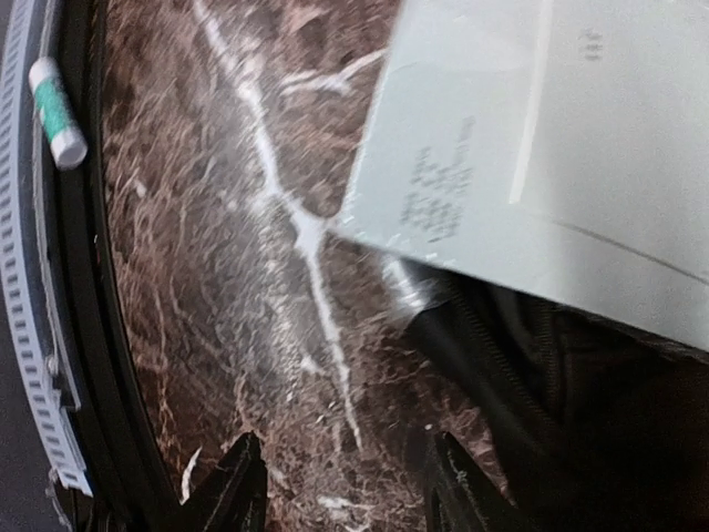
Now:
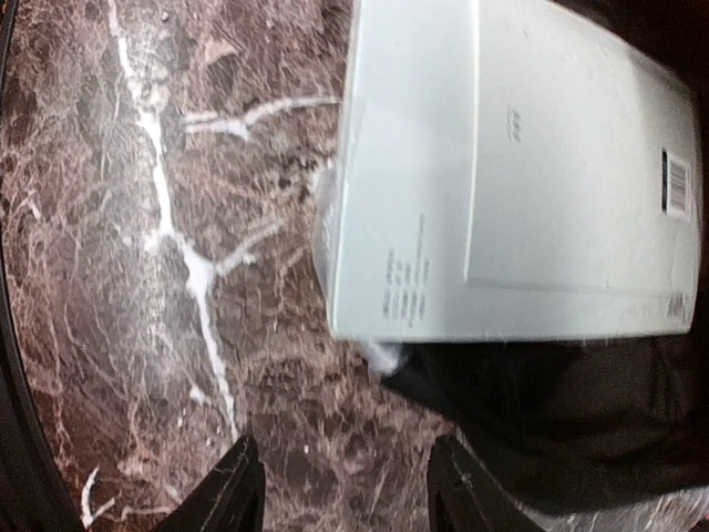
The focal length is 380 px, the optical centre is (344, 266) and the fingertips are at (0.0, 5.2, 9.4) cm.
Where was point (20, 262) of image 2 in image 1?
[126, 239]
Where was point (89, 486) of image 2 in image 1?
[190, 468]
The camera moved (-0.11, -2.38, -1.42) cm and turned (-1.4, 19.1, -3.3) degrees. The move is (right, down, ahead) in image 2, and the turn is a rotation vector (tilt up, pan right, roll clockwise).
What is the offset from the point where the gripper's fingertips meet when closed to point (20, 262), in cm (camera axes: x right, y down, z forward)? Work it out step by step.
Same point in image 1: (126, 239)
Lens distortion: too large to triangulate
Depth ~ 14.3 cm
Right of the camera ~ -16.3 cm
Down from the camera ~ -0.2 cm
Offset = (right, down, depth) - fingertips = (-16.3, -0.2, 14.3) - (0.0, 5.2, 9.4) = (-16.3, -5.4, 4.9) cm
Would closing now pinch that exact spot? no
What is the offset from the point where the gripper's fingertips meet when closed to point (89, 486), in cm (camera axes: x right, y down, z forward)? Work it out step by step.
Same point in image 1: (190, 468)
Lens distortion: too large to triangulate
Depth ~ 15.9 cm
Right of the camera ~ -14.7 cm
Down from the camera ~ 12.7 cm
Offset = (right, down, depth) - fingertips = (-14.7, 12.7, 15.9) - (0.0, 5.2, 9.4) = (-14.7, 7.5, 6.5) cm
Would closing now pinch that exact spot? no
